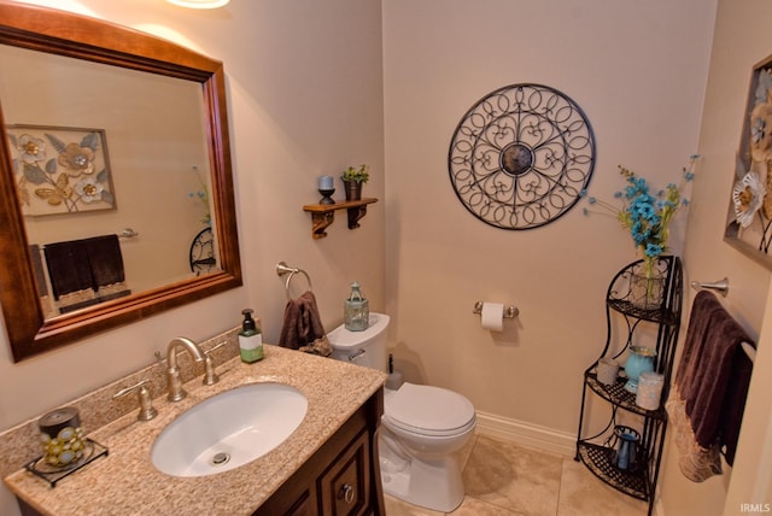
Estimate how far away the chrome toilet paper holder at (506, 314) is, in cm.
229.3
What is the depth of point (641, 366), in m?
1.94
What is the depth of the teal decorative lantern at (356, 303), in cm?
195.3
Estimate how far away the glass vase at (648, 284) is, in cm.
186.2
